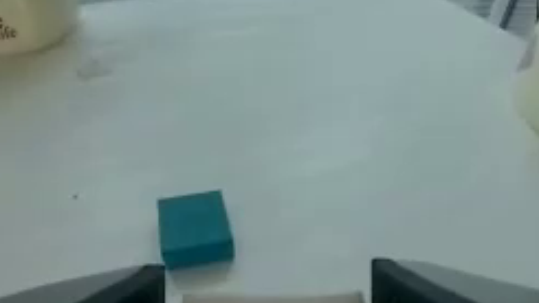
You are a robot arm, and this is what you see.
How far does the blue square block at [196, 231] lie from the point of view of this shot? About 13.4cm.
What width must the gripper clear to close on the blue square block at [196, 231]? About 3.0cm.
